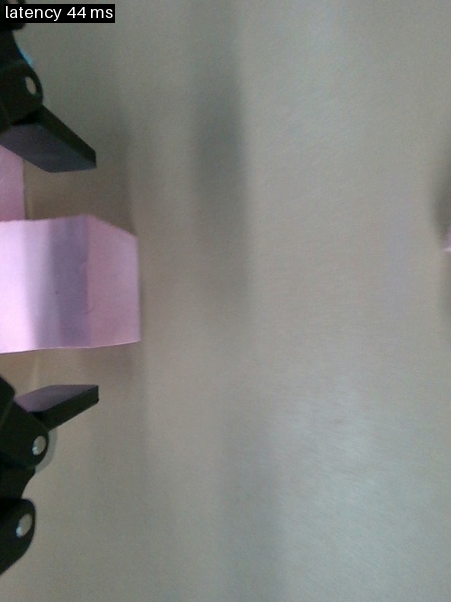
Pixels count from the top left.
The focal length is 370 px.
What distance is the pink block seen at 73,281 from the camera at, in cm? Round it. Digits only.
16
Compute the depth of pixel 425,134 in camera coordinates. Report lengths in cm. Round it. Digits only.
20
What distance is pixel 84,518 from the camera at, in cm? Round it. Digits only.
22
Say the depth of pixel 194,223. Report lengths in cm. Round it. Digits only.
21
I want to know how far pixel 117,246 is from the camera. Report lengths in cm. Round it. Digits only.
19
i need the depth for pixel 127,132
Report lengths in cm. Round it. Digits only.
22
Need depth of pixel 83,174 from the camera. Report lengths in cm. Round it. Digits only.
22
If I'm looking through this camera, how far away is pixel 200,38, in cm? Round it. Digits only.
22
